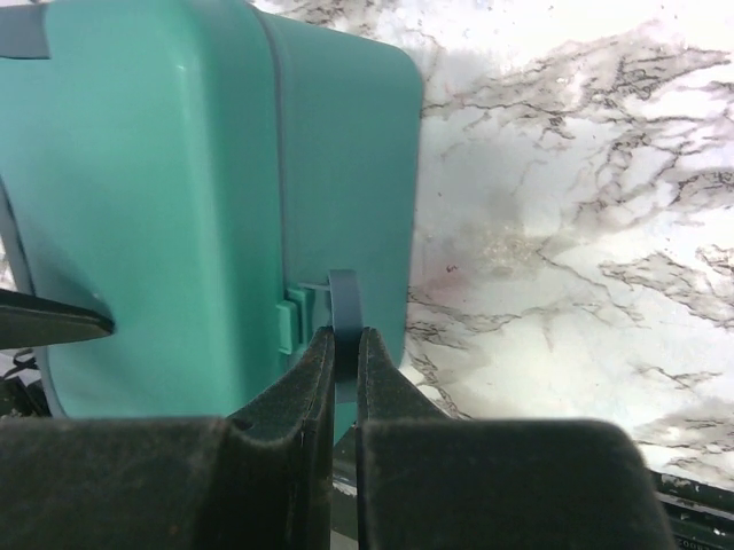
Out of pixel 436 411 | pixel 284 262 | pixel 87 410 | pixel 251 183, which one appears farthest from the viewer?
pixel 87 410

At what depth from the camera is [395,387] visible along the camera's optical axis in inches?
3.63

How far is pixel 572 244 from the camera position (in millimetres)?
231

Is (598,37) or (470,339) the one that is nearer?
(598,37)

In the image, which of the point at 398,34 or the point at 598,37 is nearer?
the point at 598,37

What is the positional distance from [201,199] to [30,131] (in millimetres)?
88

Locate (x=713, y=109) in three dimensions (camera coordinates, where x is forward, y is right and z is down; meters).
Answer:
(0.186, 0.143, -0.070)

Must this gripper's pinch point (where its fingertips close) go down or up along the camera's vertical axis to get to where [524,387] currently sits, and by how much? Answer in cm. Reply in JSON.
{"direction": "down", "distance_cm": 4.7}

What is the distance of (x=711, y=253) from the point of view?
20.2 centimetres

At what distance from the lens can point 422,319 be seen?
291mm

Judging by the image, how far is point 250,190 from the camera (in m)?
0.142

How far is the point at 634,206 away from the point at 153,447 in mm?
232

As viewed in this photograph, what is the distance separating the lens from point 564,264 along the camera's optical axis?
236 millimetres

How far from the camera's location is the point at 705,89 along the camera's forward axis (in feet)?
0.607

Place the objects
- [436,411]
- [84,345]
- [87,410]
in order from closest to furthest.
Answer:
1. [436,411]
2. [84,345]
3. [87,410]

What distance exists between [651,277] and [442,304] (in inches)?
4.46

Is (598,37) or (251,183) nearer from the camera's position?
(251,183)

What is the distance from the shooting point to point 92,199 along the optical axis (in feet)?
0.522

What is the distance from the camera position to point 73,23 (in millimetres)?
133

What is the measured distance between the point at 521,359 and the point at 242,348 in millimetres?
176

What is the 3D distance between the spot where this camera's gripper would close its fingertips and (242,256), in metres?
0.044

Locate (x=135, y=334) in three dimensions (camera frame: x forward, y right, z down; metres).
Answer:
(0.173, -0.090, 0.022)

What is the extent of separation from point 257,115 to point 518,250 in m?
0.162

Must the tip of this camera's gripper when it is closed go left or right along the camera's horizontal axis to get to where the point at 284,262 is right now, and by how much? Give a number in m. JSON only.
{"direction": "left", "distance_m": 0.025}

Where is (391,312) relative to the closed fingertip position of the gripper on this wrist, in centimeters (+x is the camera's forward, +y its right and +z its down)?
(11.8, 1.9, 0.1)

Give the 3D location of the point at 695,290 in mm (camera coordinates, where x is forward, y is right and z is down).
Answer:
(210, 153, 6)
